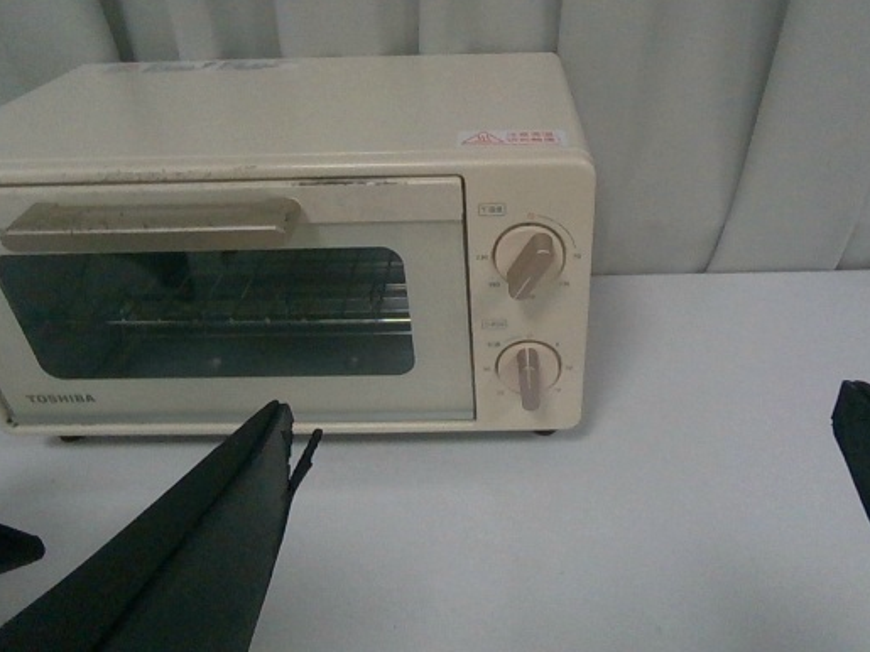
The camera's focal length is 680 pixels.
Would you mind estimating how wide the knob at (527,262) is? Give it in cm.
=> 3.5 centimetres or so.
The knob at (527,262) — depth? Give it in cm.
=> 33.6 centimetres.
